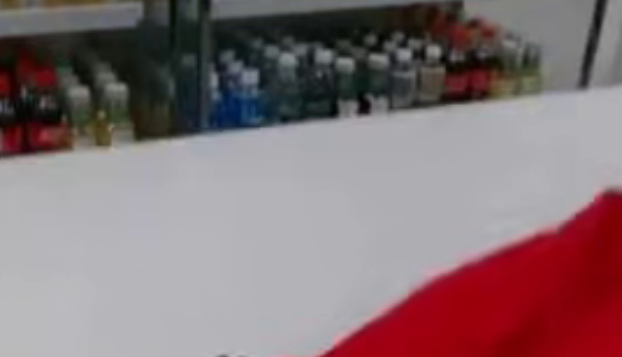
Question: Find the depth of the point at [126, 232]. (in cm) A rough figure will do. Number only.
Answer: 40

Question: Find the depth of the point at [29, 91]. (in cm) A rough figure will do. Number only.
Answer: 126

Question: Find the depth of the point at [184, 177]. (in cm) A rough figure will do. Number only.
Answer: 47

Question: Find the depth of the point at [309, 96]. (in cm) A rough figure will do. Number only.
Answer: 154

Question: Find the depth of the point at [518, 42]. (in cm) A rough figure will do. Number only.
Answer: 183

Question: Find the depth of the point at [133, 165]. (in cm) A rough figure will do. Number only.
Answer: 48

